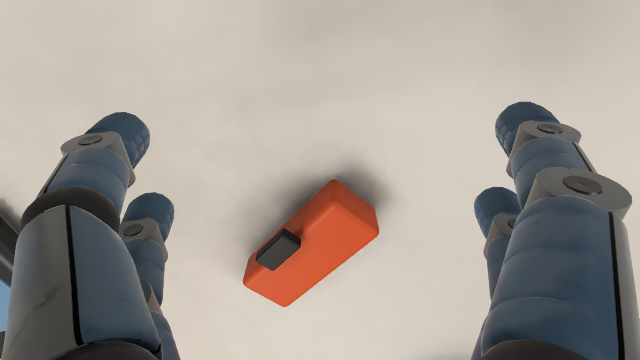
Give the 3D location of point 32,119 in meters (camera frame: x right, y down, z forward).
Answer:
(-0.206, -0.043, 0.237)

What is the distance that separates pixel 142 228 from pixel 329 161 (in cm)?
15.4

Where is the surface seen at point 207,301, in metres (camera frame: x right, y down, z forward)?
(-0.117, 0.126, 0.342)

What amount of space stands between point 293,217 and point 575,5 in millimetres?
232

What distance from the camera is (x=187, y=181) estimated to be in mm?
264

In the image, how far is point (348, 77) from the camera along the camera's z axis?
0.22m

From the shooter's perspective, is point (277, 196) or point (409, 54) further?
point (277, 196)

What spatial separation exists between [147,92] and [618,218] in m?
0.25

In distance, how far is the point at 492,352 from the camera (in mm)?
46

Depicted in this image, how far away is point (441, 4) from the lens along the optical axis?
0.646ft

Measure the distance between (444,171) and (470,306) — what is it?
0.568 feet

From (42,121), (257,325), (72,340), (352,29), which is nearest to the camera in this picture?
(72,340)

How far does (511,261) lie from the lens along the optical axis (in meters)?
0.06

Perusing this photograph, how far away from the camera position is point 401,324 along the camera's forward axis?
1.183ft

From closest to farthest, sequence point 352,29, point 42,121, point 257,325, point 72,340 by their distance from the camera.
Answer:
point 72,340 < point 352,29 < point 42,121 < point 257,325

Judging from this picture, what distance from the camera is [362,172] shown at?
0.849 feet

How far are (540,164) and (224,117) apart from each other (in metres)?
0.20

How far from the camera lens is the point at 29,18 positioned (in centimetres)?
20.2

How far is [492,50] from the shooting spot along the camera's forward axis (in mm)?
210

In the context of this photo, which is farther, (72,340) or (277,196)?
(277,196)

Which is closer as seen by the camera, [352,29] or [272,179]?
[352,29]

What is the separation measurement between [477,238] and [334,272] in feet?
0.44

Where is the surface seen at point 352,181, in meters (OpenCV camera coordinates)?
(0.026, 0.001, 0.263)
